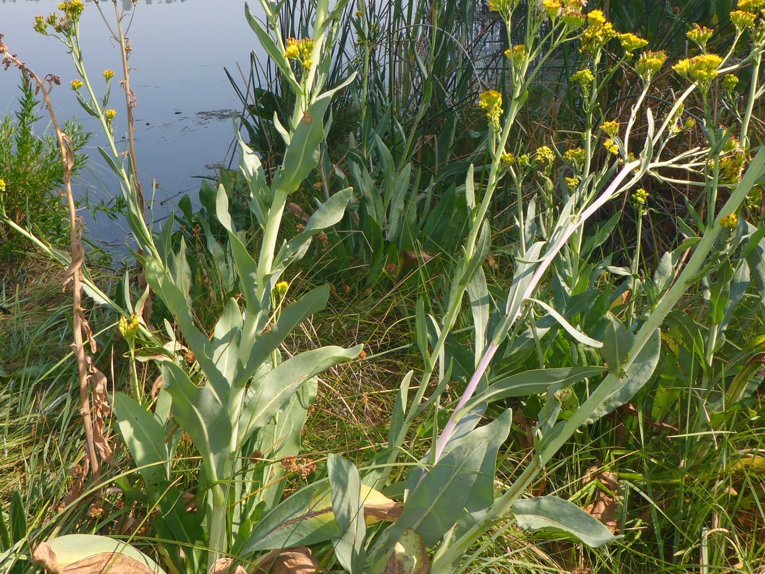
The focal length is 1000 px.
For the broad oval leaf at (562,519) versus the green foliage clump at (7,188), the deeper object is the green foliage clump.
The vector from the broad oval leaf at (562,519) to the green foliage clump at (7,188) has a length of 158 centimetres.
